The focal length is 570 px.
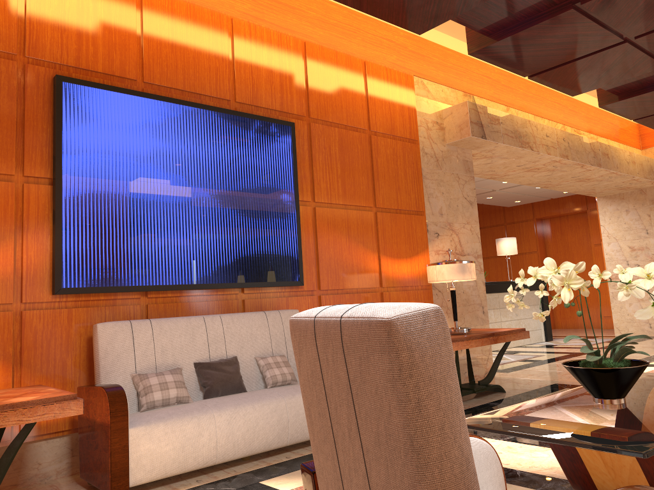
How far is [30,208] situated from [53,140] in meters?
0.48

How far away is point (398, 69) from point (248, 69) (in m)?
2.06

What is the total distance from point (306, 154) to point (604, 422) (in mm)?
3630

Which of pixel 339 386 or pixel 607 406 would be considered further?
pixel 607 406

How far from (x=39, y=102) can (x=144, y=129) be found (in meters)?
0.69

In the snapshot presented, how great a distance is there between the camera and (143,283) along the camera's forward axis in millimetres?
3936

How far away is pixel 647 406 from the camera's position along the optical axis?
7.27 ft

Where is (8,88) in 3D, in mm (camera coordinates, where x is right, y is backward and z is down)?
(-2026, -3601, -854)

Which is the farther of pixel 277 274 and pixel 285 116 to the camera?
pixel 285 116

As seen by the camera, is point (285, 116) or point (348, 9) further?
point (348, 9)

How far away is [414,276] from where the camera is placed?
590 centimetres

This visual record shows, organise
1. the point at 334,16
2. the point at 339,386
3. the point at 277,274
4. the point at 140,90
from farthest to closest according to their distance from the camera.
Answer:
the point at 334,16, the point at 277,274, the point at 140,90, the point at 339,386

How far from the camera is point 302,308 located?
16.0ft

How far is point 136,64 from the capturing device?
4202 mm

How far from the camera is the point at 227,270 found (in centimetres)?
439

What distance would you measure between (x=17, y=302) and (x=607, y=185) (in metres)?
9.72

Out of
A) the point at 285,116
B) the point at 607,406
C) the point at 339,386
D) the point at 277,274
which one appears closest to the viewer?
the point at 339,386

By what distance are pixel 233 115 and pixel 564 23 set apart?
3.01 m

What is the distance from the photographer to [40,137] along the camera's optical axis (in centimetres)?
368

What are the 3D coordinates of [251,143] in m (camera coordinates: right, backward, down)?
(-0.63, -4.72, -0.66)

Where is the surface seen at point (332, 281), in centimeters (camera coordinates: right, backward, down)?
(5, -514, 54)

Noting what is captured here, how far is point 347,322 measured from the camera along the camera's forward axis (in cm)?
107

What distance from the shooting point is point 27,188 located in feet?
11.8
